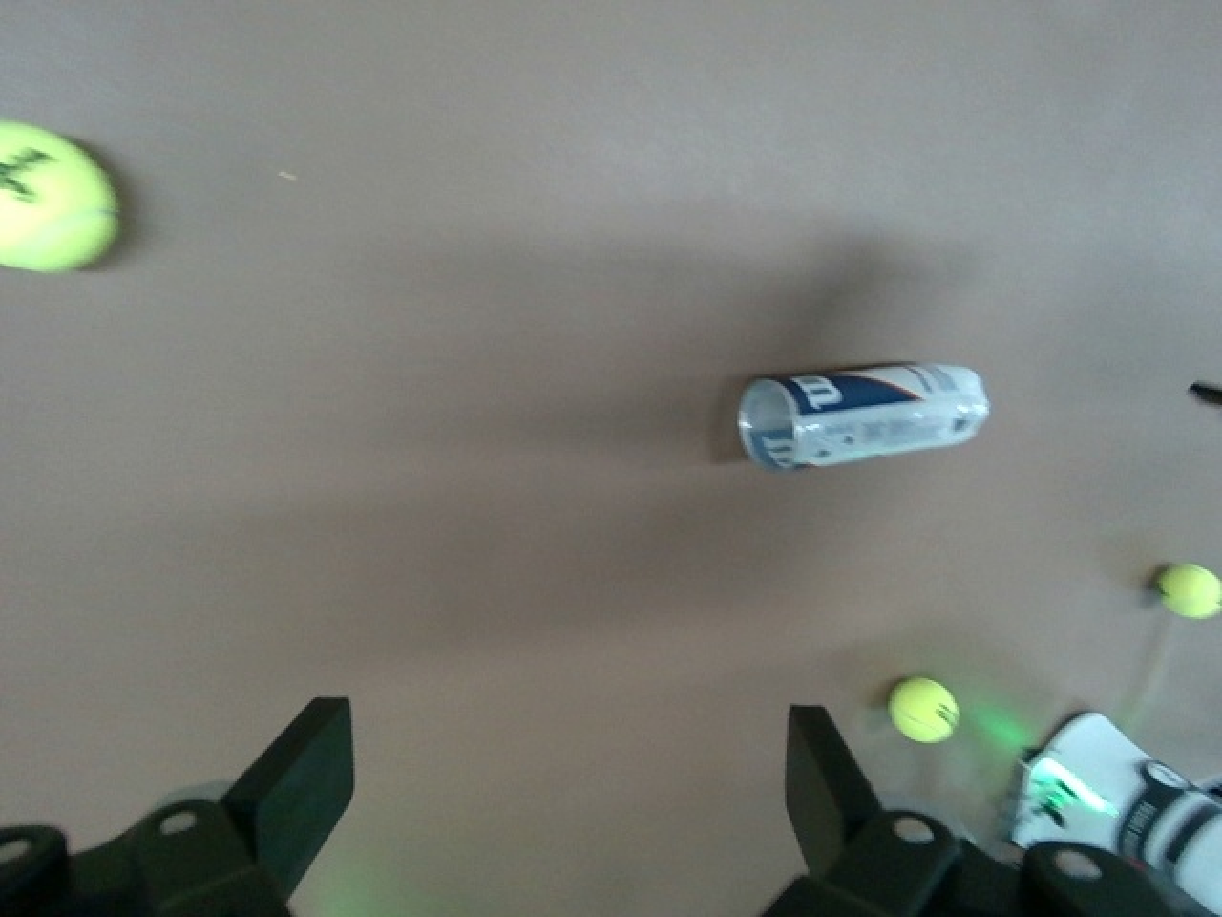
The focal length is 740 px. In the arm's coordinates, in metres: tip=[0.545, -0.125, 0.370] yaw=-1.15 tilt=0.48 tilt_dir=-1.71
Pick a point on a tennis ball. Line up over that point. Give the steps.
Tennis ball: pixel (58, 199)
Where the gripper would land: (372, 393)
Offset right in the picture ≈ -0.136 m
Offset up in the picture ≈ 0.123 m
Picture right, in the arm's axes = (cos(yaw), sin(yaw)) = (cos(-1.15), sin(-1.15)) = (0.408, -0.913)
Picture up, in the arm's axes = (-sin(yaw), cos(yaw)) = (0.913, 0.408)
Move = offset right × picture right + offset up × picture up = -0.136 × (0.408, -0.913) + 0.123 × (0.913, 0.408) = (0.057, 0.174) m
Goal = tip + move = (0.545, -0.125) + (0.057, 0.174) = (0.602, 0.049) m
Length of the move = √(0.057² + 0.174²) = 0.183 m
Lined up before the move (within 0.02 m)? 0.183 ≥ 0.02, so no
